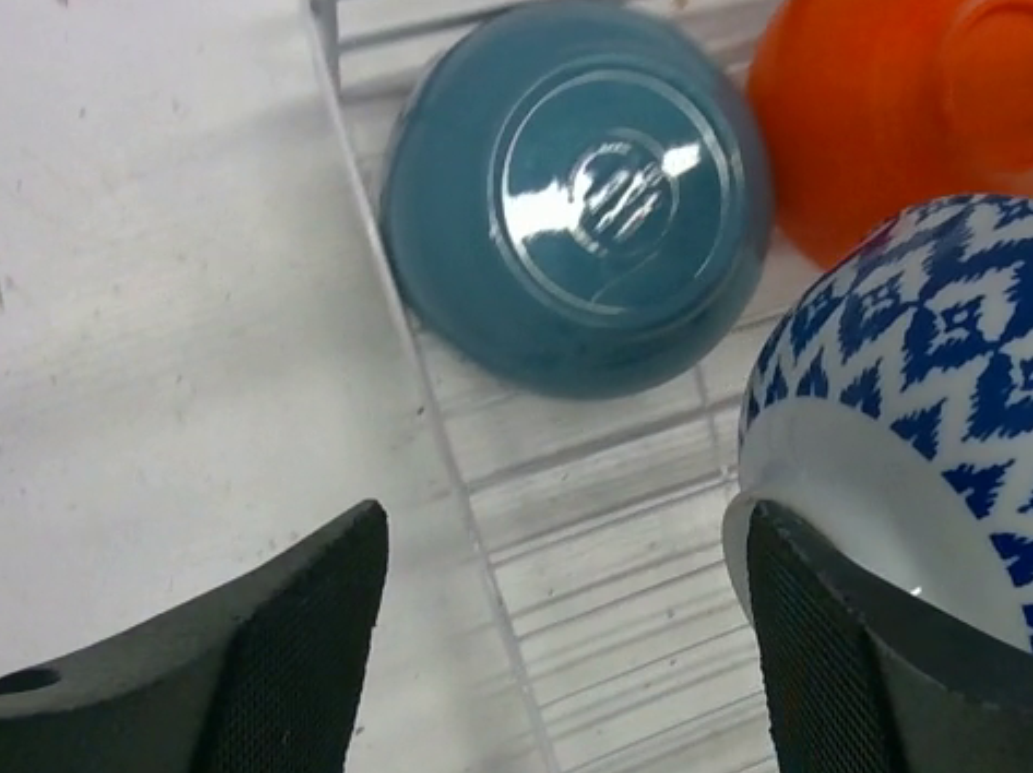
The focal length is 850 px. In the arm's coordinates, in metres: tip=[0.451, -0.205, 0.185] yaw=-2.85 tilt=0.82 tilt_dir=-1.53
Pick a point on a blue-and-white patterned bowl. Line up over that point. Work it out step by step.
Blue-and-white patterned bowl: pixel (1020, 413)
Spot straight below the gripper: (460, 463)
Error right in the picture ~ 0.060 m
Error up in the picture ~ 0.027 m
Picture right, in the arm's axes = (cos(yaw), sin(yaw)) = (cos(-2.85), sin(-2.85)) = (-0.958, -0.287)
Picture up, in the arm's axes = (-sin(yaw), cos(yaw)) = (0.287, -0.958)
Move = error right * picture right + error up * picture up = 0.060 * (-0.958, -0.287) + 0.027 * (0.287, -0.958) = (-0.050, -0.043) m
Goal = tip + move = (0.451, -0.205) + (-0.050, -0.043) = (0.401, -0.248) m
Distance to move = sqrt((-0.050)**2 + (-0.043)**2) = 0.066 m
Already lined up (within 0.02 m)? 0.066 >= 0.02, so no
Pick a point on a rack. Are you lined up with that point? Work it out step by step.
Rack: pixel (595, 501)
Spot straight below the gripper: (460, 463)
Error right in the picture ~ 0.052 m
Error up in the picture ~ -0.016 m
Picture right, in the arm's axes = (cos(yaw), sin(yaw)) = (cos(-2.85), sin(-2.85)) = (-0.958, -0.287)
Picture up, in the arm's axes = (-sin(yaw), cos(yaw)) = (0.287, -0.958)
Move = error right * picture right + error up * picture up = 0.052 * (-0.958, -0.287) + (-0.016) * (0.287, -0.958) = (-0.054, 0.000) m
Goal = tip + move = (0.451, -0.205) + (-0.054, 0.000) = (0.397, -0.205) m
Distance to move = sqrt((-0.054)**2 + 0.000**2) = 0.054 m
Lined up (within 0.02 m)? 0.054 >= 0.02, so no
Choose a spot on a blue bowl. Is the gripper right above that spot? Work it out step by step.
Blue bowl: pixel (575, 215)
Spot straight below the gripper: (460, 463)
Error right in the picture ~ 0.020 m
Error up in the picture ~ 0.072 m
Picture right, in the arm's axes = (cos(yaw), sin(yaw)) = (cos(-2.85), sin(-2.85)) = (-0.958, -0.287)
Picture up, in the arm's axes = (-sin(yaw), cos(yaw)) = (0.287, -0.958)
Move = error right * picture right + error up * picture up = 0.020 * (-0.958, -0.287) + 0.072 * (0.287, -0.958) = (0.002, -0.075) m
Goal = tip + move = (0.451, -0.205) + (0.002, -0.075) = (0.453, -0.280) m
Distance to move = sqrt(0.002**2 + (-0.075)**2) = 0.075 m
Lined up (within 0.02 m)? 0.075 >= 0.02, so no
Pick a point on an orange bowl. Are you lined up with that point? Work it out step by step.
Orange bowl: pixel (920, 73)
Spot straight below the gripper: (460, 463)
Error right in the picture ~ 0.119 m
Error up in the picture ~ 0.118 m
Picture right, in the arm's axes = (cos(yaw), sin(yaw)) = (cos(-2.85), sin(-2.85)) = (-0.958, -0.287)
Picture up, in the arm's axes = (-sin(yaw), cos(yaw)) = (0.287, -0.958)
Move = error right * picture right + error up * picture up = 0.119 * (-0.958, -0.287) + 0.118 * (0.287, -0.958) = (-0.080, -0.147) m
Goal = tip + move = (0.451, -0.205) + (-0.080, -0.147) = (0.371, -0.352) m
Distance to move = sqrt((-0.080)**2 + (-0.147)**2) = 0.167 m
Lined up (within 0.02 m)? 0.167 >= 0.02, so no
